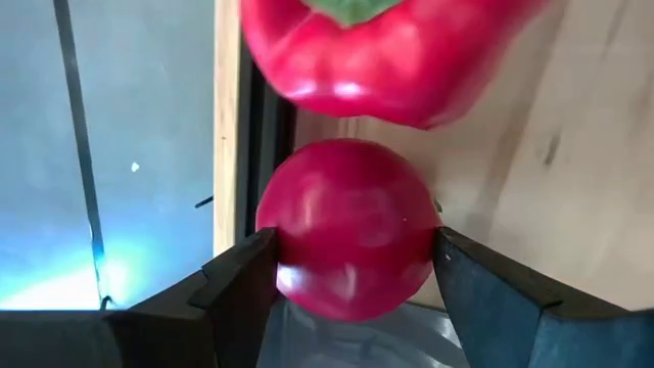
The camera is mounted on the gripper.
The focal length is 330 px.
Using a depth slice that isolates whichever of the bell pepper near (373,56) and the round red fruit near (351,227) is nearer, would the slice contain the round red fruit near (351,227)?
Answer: No.
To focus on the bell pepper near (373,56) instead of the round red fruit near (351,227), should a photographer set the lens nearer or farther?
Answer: Nearer.
